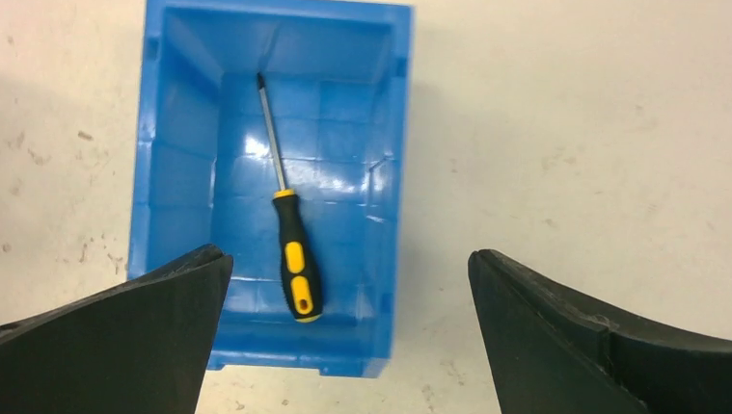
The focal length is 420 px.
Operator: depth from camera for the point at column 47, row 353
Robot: approximately 6.3 centimetres
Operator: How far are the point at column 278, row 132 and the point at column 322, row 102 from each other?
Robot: approximately 4.4 centimetres
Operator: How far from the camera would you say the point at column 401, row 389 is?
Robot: approximately 35.2 centimetres
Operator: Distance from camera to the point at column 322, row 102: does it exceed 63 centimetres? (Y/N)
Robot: N
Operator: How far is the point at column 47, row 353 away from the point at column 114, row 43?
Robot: approximately 34.9 centimetres
